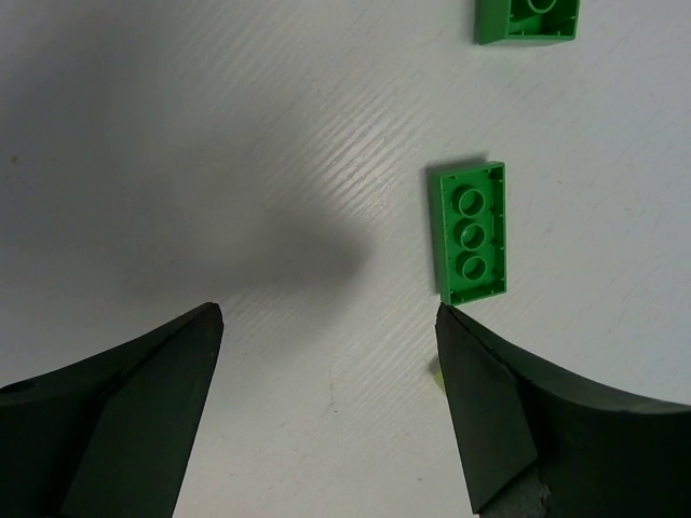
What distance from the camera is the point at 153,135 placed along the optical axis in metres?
0.16

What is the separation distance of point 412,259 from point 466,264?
2.6 centimetres

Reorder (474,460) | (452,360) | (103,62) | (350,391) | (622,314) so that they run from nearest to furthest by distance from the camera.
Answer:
(474,460), (452,360), (103,62), (350,391), (622,314)

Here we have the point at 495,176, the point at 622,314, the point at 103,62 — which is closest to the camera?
the point at 103,62

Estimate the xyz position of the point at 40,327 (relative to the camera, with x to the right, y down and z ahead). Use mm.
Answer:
(-127, 26, 173)

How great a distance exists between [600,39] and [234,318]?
210mm

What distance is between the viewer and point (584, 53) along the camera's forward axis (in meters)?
0.19

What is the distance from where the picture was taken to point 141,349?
98mm

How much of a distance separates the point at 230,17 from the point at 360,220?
94 mm

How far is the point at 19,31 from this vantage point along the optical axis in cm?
14.1

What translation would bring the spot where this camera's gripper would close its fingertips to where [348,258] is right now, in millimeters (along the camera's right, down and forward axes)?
(7, -20, 46)

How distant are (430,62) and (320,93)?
0.05m

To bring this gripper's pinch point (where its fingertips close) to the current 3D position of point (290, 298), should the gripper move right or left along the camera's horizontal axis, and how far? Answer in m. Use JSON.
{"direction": "left", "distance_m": 0.019}

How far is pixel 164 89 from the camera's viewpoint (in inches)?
6.15

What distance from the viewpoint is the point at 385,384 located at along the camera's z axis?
0.23m

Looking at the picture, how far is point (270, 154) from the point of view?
0.17 m

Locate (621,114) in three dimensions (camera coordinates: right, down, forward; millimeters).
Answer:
(136, -74, 206)

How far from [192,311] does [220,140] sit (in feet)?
0.24

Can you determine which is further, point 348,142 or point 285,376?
point 285,376

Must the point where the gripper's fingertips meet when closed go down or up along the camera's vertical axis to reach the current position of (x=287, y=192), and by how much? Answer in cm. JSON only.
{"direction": "up", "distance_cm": 4.7}

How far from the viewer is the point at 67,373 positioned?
83mm

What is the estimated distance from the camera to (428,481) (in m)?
0.26

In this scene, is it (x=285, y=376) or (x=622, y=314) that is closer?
(x=285, y=376)

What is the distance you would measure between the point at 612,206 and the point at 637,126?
0.133 ft

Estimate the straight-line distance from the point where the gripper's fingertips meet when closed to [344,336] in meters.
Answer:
0.06

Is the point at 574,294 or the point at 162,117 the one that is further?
the point at 574,294

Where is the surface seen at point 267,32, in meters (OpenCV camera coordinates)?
(-0.030, -0.088, 0.158)
